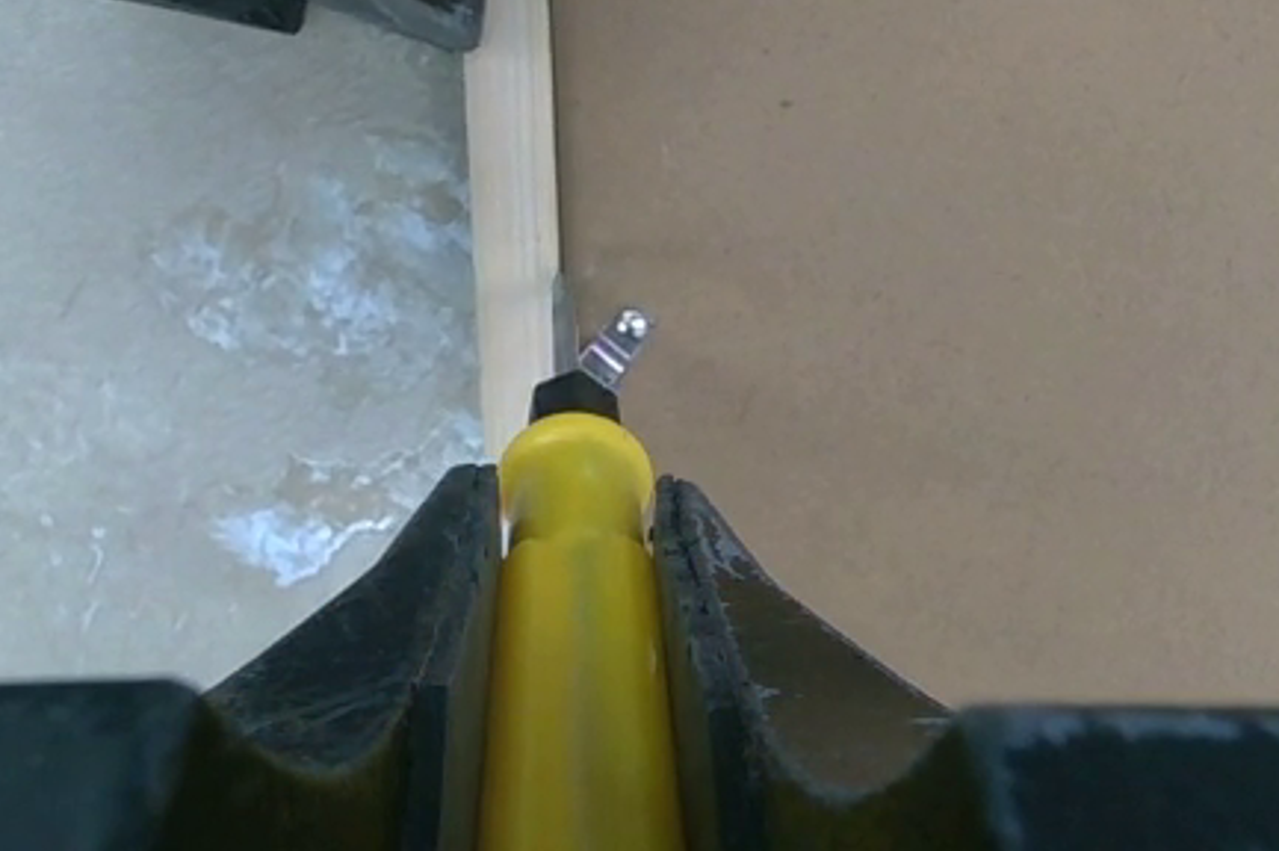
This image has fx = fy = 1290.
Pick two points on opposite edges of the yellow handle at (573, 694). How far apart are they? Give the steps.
Actual size ≈ 1.1 cm
Edges: (491, 694), (666, 694)
Size in the image = 666 - 491 = 175 px
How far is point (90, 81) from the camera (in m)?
0.236
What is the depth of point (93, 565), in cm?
25.0
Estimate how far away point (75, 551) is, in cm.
25.0
